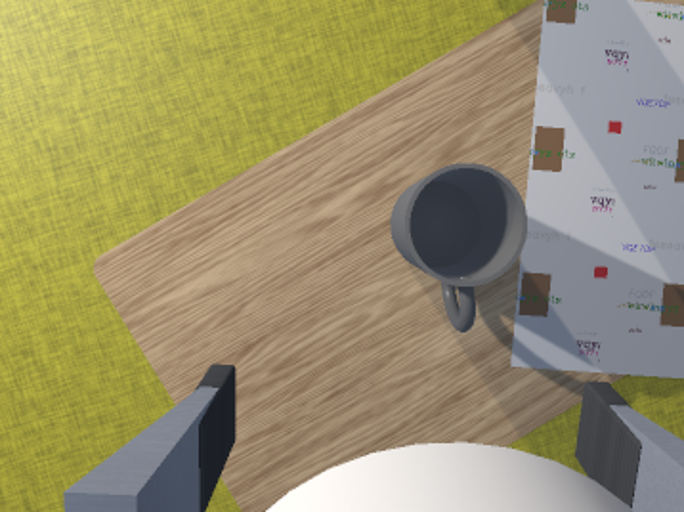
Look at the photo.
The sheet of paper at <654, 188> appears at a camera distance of 46.6 centimeters.
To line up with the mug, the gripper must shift right.
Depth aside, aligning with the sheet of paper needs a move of 21.9 centimeters to the right and 2.2 centimeters up.
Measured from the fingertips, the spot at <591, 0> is 42.4 centimeters away.
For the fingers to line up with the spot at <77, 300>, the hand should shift 23.6 centimeters to the left.
